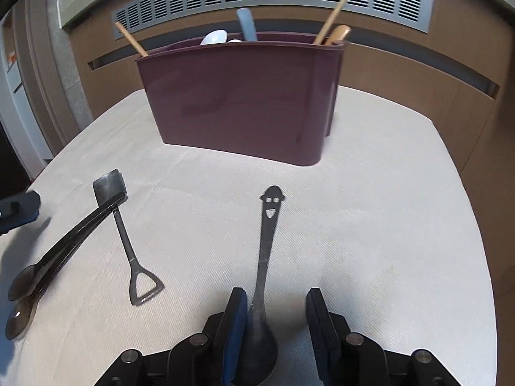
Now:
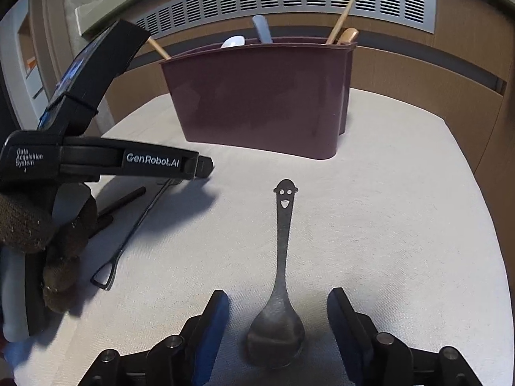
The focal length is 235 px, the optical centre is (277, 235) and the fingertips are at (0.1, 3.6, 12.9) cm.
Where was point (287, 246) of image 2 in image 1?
[269, 258]
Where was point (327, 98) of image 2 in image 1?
[314, 103]
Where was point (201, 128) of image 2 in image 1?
[179, 130]
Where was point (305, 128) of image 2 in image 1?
[289, 133]
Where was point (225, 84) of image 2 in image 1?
[205, 85]
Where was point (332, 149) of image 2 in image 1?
[317, 155]
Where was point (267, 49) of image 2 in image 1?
[251, 48]
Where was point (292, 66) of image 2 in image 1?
[278, 68]
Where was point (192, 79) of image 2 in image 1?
[170, 78]
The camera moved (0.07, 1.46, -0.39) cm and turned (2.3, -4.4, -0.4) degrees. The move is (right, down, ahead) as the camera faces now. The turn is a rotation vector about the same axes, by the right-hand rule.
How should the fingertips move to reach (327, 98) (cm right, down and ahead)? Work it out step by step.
Match in image 1: (314, 103)
Lens distortion: too large to triangulate
Estimated depth ≈ 15.4 cm
Right of the camera ≈ 3.9 cm
Down from the camera ≈ -10.5 cm
From the fingertips = (right, down, depth) − fingertips = (3.9, -10.5, 15.4) − (0.1, 3.6, 12.9) = (3.8, -14.1, 2.5) cm
Between the fingers? no
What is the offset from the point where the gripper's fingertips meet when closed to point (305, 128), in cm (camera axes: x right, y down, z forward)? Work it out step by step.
Match in image 1: (289, 133)
Lens distortion: too large to triangulate
Estimated depth ≈ 18.1 cm
Right of the camera ≈ 2.4 cm
Down from the camera ≈ -9.0 cm
From the fingertips = (right, down, depth) − fingertips = (2.4, -9.0, 18.1) − (0.1, 3.6, 12.9) = (2.3, -12.6, 5.2) cm
Between the fingers? no
